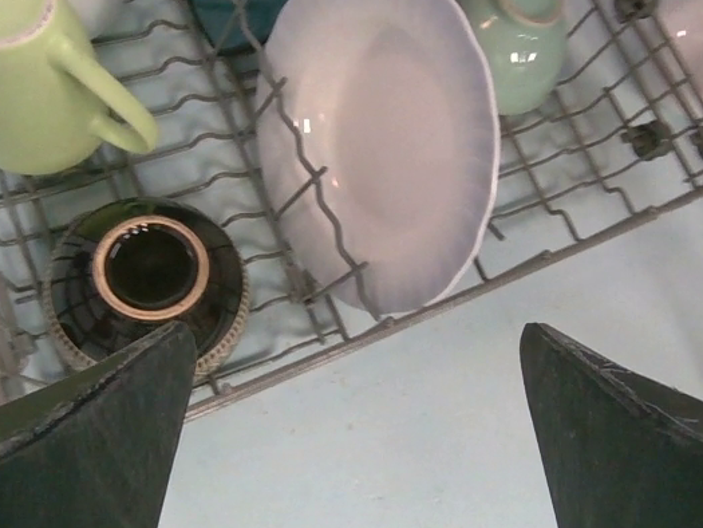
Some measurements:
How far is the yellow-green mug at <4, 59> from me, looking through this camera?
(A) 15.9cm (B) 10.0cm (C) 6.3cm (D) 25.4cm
D

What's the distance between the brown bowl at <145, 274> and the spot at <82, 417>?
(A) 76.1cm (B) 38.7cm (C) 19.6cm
C

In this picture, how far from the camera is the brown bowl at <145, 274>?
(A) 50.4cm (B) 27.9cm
B

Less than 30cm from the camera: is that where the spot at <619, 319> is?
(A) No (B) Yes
A

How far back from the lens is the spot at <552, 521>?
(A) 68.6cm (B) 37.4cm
B

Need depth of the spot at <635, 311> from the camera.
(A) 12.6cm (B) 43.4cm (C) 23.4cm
B

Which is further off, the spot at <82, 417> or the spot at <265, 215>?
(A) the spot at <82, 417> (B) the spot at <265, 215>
B

